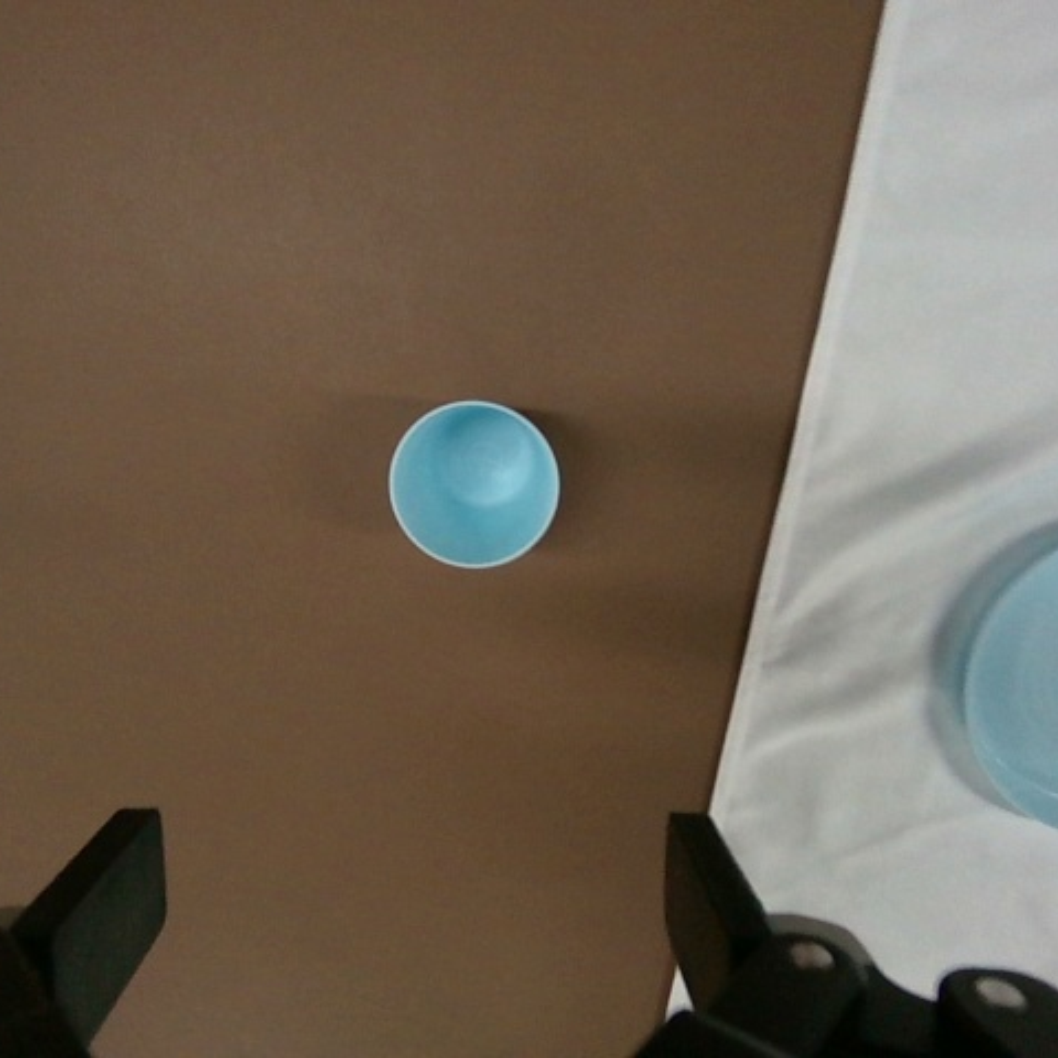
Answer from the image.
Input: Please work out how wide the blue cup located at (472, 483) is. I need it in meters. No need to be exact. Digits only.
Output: 0.08
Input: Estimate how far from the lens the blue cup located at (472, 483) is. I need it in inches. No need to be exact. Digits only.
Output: 18
